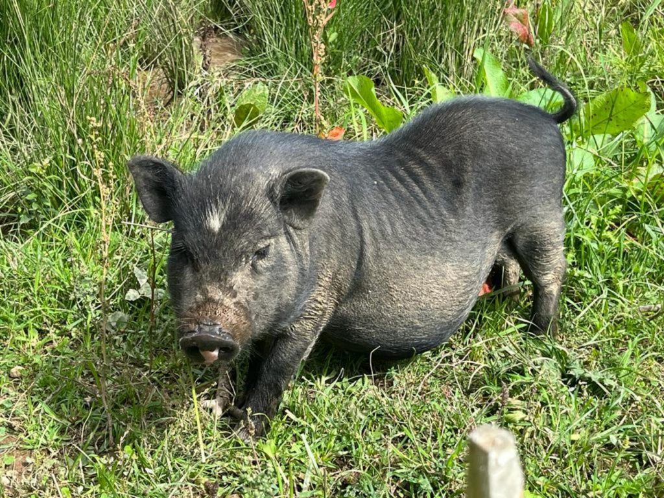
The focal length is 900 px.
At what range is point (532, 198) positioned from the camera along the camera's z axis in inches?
158

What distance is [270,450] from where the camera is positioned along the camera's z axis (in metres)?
3.59

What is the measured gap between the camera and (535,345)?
4.17 meters

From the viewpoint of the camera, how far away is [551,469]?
355 centimetres

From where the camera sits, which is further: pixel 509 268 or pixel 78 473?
pixel 509 268

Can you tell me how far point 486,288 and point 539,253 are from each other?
510mm

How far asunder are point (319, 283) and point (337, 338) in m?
0.47

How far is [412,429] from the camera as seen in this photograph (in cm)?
371

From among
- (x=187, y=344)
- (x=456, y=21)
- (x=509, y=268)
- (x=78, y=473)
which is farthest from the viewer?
(x=456, y=21)

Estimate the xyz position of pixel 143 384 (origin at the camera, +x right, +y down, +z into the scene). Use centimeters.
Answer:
(-82, 59, 392)

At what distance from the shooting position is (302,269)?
11.3 ft

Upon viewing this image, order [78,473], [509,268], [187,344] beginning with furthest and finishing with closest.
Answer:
[509,268] > [78,473] > [187,344]

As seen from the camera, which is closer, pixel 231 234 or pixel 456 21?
pixel 231 234

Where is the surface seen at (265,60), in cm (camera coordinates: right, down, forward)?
(-43, -122, 580)

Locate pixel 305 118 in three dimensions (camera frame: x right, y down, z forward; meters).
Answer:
(-0.16, -0.79, 5.43)

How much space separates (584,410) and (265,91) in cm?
275

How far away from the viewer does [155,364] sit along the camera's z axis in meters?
3.99

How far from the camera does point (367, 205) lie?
12.4 ft

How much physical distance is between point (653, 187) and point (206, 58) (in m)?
2.91

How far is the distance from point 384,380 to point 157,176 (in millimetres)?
1438

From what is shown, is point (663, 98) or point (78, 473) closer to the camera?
point (78, 473)

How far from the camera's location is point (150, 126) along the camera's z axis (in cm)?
468

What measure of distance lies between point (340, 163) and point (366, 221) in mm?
265
